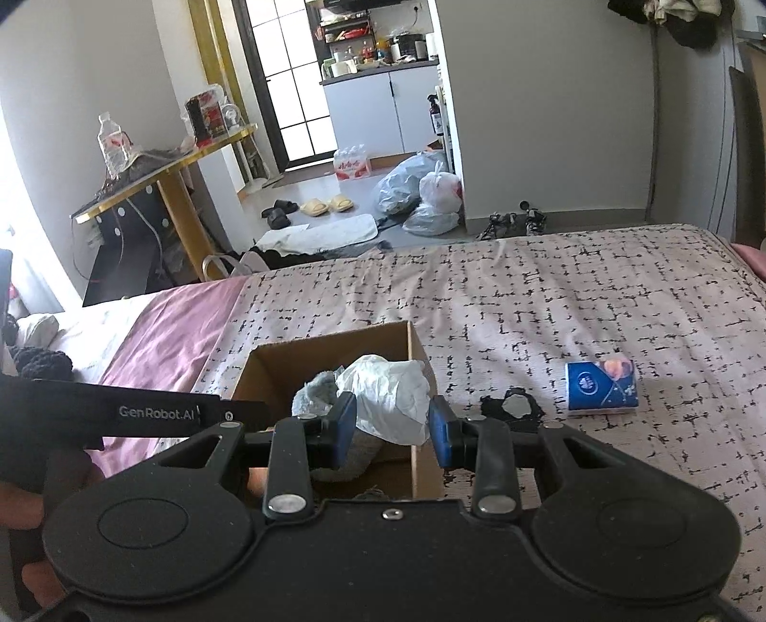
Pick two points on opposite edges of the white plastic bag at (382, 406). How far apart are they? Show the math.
Real span ≈ 3.3 cm
Opposite edges: (381, 438), (384, 358)
Span in pixels = sqrt((384 - 381)^2 + (438 - 358)^2) = 80 px
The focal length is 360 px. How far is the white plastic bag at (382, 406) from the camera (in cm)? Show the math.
Distance from the camera = focal length * real span / span in pixels = 360 * 3.3 / 80 = 14.8 cm
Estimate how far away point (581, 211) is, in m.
1.422
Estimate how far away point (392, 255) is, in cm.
57.7
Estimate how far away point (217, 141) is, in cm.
69.0
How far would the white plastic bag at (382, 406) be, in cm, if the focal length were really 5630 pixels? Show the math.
Distance from the camera = focal length * real span / span in pixels = 5630 * 3.3 / 80 = 232.2 cm
